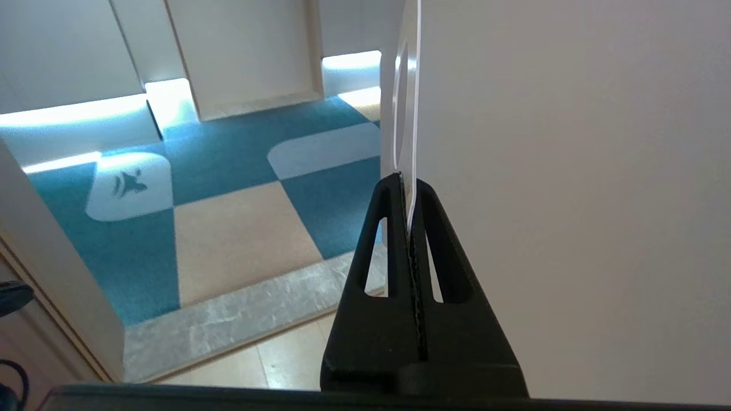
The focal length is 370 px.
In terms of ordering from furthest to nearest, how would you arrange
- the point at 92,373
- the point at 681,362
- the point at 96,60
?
the point at 96,60 → the point at 92,373 → the point at 681,362

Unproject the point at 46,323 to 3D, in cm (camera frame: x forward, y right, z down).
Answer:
(82.0, -71.1, 26.2)

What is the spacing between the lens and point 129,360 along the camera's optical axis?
1.14 m

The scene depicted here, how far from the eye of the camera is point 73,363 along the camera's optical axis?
0.89 metres

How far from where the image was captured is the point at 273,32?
2.55 metres

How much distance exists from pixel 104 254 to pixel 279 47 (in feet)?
5.84

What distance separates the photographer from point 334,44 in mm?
2682

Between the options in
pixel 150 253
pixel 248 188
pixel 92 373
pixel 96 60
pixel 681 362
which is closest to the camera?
pixel 681 362

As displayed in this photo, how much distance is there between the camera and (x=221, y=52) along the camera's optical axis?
2470mm

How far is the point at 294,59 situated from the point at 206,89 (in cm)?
65.3

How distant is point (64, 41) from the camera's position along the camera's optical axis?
82.15 inches

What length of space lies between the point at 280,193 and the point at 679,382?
1637 mm

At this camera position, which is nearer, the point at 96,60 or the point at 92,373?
the point at 92,373

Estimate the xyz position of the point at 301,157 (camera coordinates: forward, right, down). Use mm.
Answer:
(2035, -352, -266)

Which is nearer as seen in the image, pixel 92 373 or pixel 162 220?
pixel 92 373

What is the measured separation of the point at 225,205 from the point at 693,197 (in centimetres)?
171.8

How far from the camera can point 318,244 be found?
146.2cm

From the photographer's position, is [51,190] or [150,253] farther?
[51,190]

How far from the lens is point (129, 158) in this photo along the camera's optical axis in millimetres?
2223

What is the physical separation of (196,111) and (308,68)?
2.791 feet

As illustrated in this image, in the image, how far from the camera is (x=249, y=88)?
2638 mm

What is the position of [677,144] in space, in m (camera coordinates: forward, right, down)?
(0.223, 0.192, -0.038)

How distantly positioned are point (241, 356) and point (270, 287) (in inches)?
10.22
